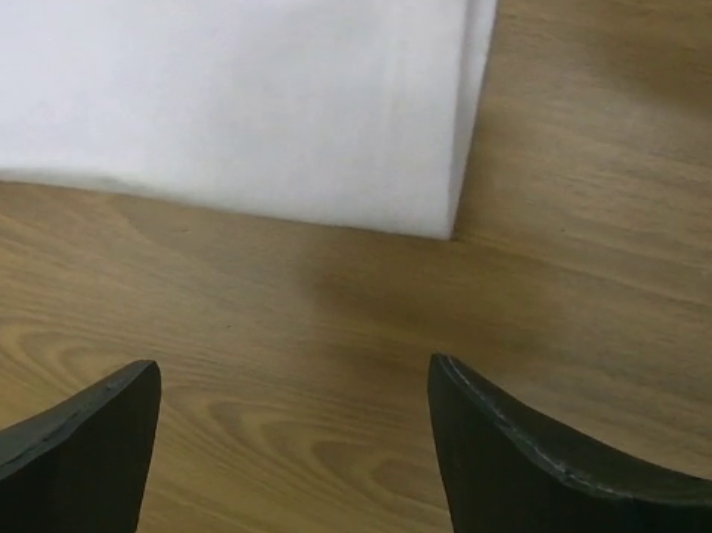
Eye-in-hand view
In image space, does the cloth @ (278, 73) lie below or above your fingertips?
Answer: above
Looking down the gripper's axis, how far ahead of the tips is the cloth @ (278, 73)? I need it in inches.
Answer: approx. 3.6 in
